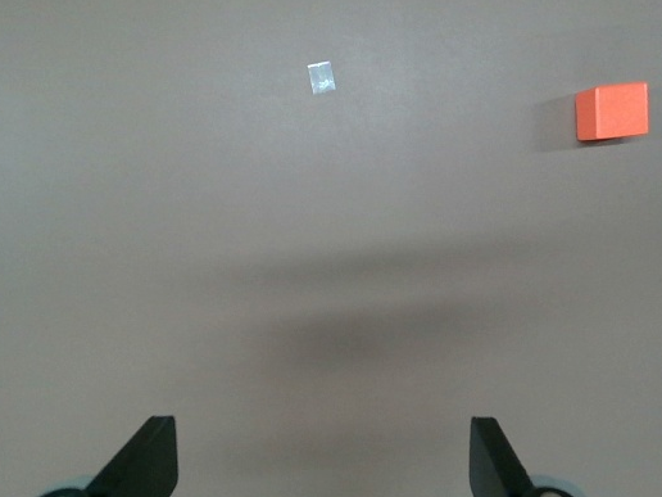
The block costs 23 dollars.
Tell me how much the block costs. The block costs 23 dollars.
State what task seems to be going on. Probably picking up a small object
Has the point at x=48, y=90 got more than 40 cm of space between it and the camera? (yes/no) Yes.
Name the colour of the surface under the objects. Grey
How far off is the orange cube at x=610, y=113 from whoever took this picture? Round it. 46 cm from the camera.
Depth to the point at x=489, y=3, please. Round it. It's roughly 49 cm from the lens.
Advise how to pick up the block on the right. Grip it gently by opposite sides
